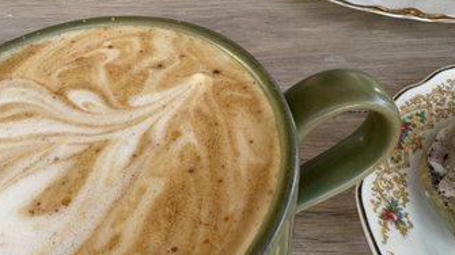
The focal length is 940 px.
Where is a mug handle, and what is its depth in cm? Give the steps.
Location: (355, 145)
Edges: (329, 197), (353, 71)
Apparent size = √((353 − 329)² + (197 − 71)²) = 128 px
Real size ≈ 4.2 cm
Depth = focal length × real size ÷ apparent size = 940 × 4.2 ÷ 128 = 30.8 cm
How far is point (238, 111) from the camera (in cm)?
31.3
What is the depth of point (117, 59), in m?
0.34
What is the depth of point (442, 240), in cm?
33.4
